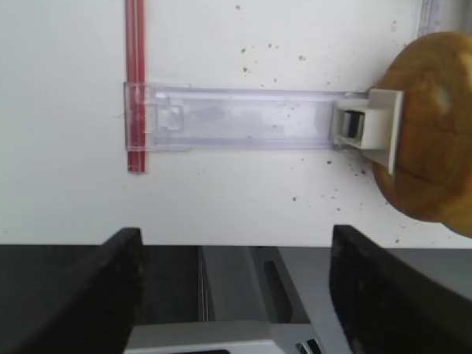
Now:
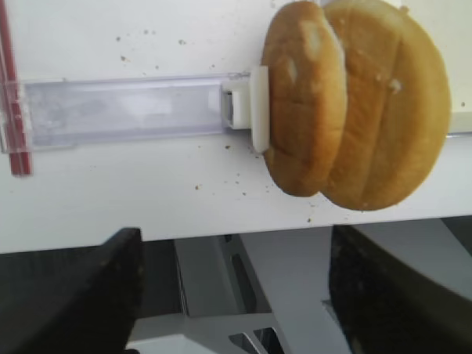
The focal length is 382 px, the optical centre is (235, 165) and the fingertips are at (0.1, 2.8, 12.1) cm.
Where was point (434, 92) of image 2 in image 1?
out of view
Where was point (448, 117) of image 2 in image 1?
out of view
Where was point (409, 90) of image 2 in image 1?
out of view
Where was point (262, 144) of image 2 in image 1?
[392, 166]
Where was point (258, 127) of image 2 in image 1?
[393, 149]
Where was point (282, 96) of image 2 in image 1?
[423, 123]
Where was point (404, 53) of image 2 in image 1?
out of view
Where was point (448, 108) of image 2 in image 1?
out of view
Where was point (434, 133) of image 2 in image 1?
out of view
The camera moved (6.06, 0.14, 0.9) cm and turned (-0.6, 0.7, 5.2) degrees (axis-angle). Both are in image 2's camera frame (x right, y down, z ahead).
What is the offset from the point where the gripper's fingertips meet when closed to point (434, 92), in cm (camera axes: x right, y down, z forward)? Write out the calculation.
Same point in image 1: out of view, so can't triangulate
Depth by eye ≈ 13.9 cm
Right of the camera = (x - centre x) × depth / focal length = (434 - 235) × 13.9 / 382 = 7.2 cm
Down from the camera = (y - centre y) × depth / focal length = (92 - 165) × 13.9 / 382 = -2.7 cm
Offset = (right, down, depth) - fingertips = (7.2, -2.7, 13.9) - (0.1, 2.8, 12.1) = (7.1, -5.5, 1.8) cm
Between the fingers? no
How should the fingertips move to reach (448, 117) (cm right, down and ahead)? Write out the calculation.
Same point in image 1: out of view, so can't triangulate
Depth by eye ≈ 14.3 cm
Right of the camera = (x - centre x) × depth / focal length = (448 - 235) × 14.3 / 382 = 8.0 cm
Down from the camera = (y - centre y) × depth / focal length = (117 - 165) × 14.3 / 382 = -1.8 cm
Offset = (right, down, depth) - fingertips = (8.0, -1.8, 14.3) - (0.1, 2.8, 12.1) = (7.9, -4.6, 2.2) cm
Between the fingers? no
